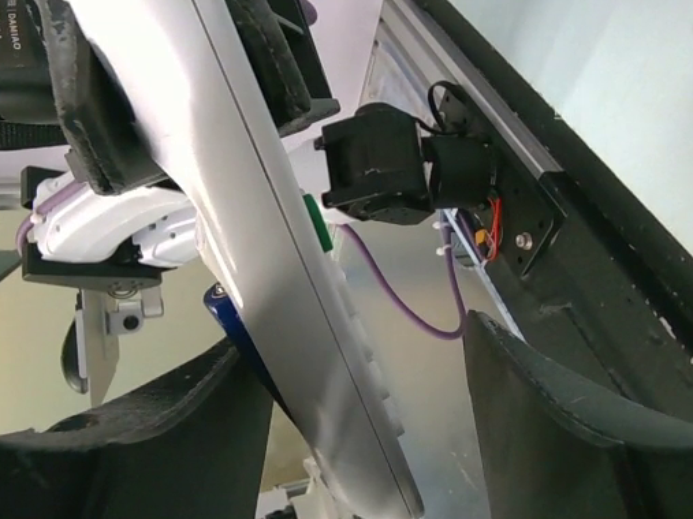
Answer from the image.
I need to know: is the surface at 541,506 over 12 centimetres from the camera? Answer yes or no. no
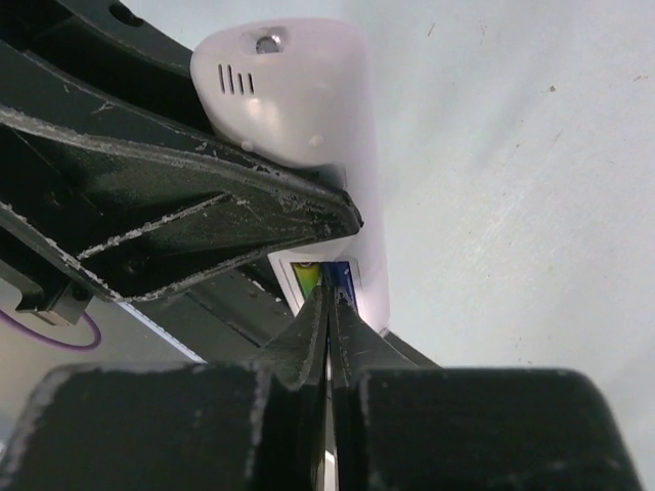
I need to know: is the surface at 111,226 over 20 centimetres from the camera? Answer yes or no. no
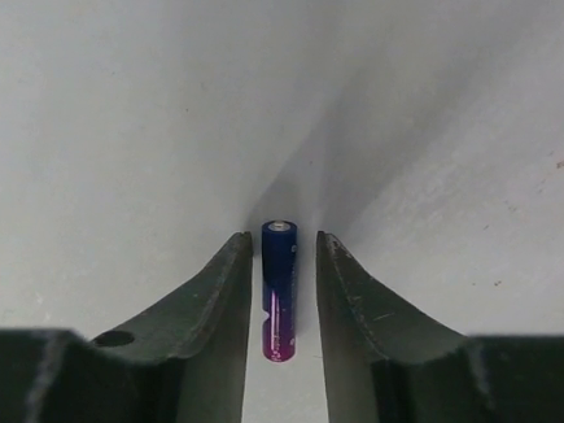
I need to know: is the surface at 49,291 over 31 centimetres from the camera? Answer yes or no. no
